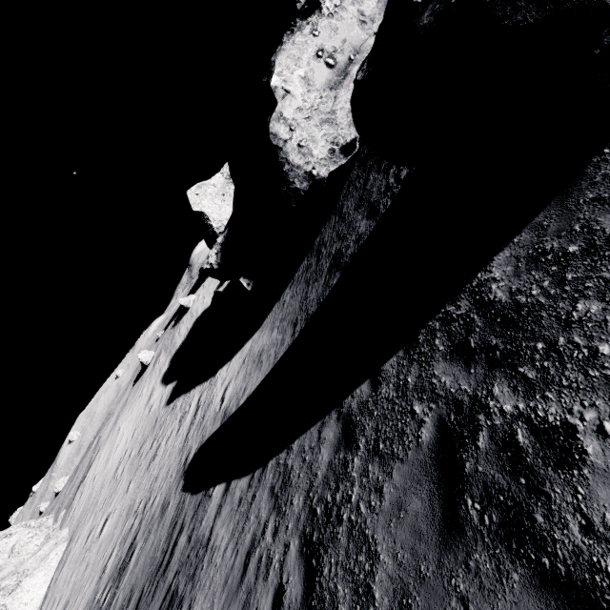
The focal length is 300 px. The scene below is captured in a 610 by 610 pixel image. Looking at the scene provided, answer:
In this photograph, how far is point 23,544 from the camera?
103ft

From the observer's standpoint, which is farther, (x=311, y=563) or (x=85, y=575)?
(x=85, y=575)

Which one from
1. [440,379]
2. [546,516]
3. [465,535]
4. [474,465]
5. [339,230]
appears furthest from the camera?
[339,230]

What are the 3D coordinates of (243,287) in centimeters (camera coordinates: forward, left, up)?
(1836, 370, 106)

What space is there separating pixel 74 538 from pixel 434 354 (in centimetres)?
3640

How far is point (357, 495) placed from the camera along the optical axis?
4586 millimetres

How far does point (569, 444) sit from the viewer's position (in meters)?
2.49

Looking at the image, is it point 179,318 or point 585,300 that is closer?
point 585,300

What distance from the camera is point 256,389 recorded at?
13523 millimetres

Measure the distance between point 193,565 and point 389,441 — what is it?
885 cm

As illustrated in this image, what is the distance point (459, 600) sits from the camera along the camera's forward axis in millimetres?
2633

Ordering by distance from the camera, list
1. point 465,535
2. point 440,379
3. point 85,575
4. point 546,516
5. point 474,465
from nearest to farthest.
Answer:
point 546,516 < point 465,535 < point 474,465 < point 440,379 < point 85,575

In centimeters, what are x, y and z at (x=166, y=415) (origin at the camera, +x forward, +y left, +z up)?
(2608, 1186, -941)

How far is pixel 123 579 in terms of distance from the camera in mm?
14328

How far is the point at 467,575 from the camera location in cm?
268

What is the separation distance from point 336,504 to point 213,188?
34374mm

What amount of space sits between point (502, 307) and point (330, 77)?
14.8m

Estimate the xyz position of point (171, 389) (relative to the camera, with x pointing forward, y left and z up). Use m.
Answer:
(29.06, 12.76, -8.04)

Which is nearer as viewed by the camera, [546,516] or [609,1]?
[546,516]

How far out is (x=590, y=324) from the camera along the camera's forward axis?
2771mm

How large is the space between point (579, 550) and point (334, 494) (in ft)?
12.0

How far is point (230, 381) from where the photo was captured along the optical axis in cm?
1845

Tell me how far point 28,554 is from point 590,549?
4766 centimetres
